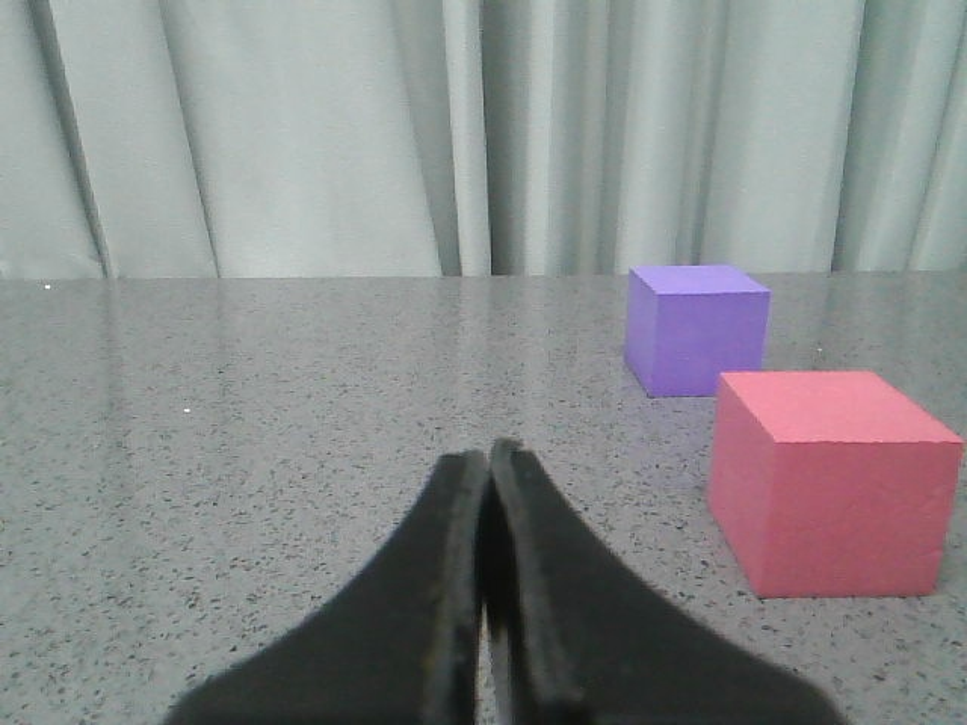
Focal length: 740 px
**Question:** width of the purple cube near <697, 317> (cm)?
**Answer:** approx. 8 centimeters

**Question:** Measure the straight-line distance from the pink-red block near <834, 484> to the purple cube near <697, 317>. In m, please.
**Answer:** approx. 0.17 meters

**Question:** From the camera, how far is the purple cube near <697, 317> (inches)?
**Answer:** approx. 16 inches

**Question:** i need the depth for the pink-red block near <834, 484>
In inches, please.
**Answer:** approx. 9 inches

